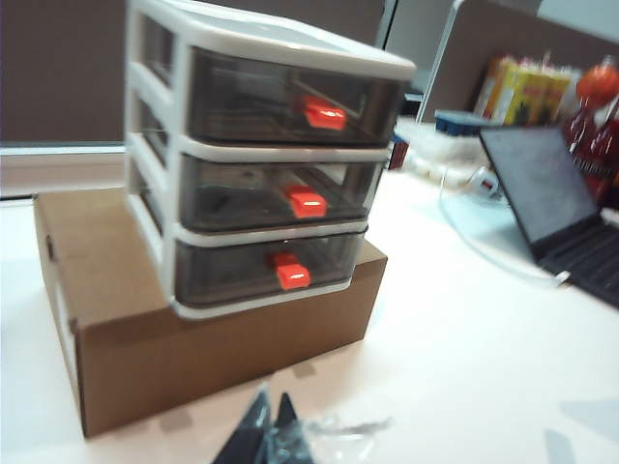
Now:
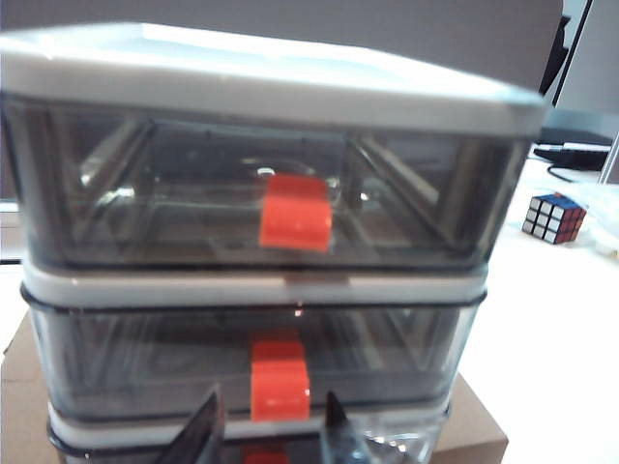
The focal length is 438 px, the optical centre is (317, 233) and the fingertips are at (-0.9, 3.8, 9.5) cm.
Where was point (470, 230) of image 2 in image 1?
[380, 128]
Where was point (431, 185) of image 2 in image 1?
[353, 110]
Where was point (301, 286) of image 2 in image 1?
[316, 152]
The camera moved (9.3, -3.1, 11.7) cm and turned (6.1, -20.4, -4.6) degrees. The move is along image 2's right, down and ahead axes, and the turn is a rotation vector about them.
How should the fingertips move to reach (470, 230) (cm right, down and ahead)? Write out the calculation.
In image 1: (380, 128)
Lens distortion: small
Corrected for the turn = (380, 128) rotated by (-6.1, 20.4, 4.6) degrees = (560, 179)
Disparity in x = 560 − 470 = 90 px
Pixels from centre = 560 − 317 = 243 px
Depth = (focal length × move right − pixels from centre × move ahead) ÷ disparity = (438 × 9.3 − 243 × 11.7) ÷ 90 = (4073.4 − 2843.1) ÷ 90 = 1230.3 ÷ 90 = 13.7 cm
Right of the camera = (x − centre x) × depth ÷ focal length = (470 − 317) × 13.7 ÷ 438 = 4.8 cm
Down from the camera = (y − centre y) × depth ÷ focal length = (230 − 233) × 13.7 ÷ 438 = -0.1 cm
Offset = (right, down, depth) − fingertips = (4.8, -0.1, 13.7) − (-0.9, 3.8, 9.5) = (5.7, -3.9, 4.2) cm
Between the fingers? no
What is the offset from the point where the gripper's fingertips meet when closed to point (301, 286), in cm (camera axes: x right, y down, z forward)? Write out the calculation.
In image 1: (316, 152)
Lens distortion: small
Corrected for the turn = (316, 152) rotated by (-6.1, 20.4, 4.6) degrees = (483, 203)
Disparity in x = 483 − 301 = 182 px
Pixels from centre = 483 − 317 = 166 px
Depth = (focal length × move right − pixels from centre × move ahead) ÷ disparity = (438 × 9.3 − 166 × 11.7) ÷ 182 = (4073.4 − 1942.2) ÷ 182 = 2131.2 ÷ 182 = 11.7 cm
Right of the camera = (x − centre x) × depth ÷ focal length = (301 − 317) × 11.7 ÷ 438 = -0.4 cm
Down from the camera = (y − centre y) × depth ÷ focal length = (286 − 233) × 11.7 ÷ 438 = 1.4 cm
Offset = (right, down, depth) − fingertips = (-0.4, 1.4, 11.7) − (-0.9, 3.8, 9.5) = (0.5, -2.4, 2.2) cm
Between the fingers? no
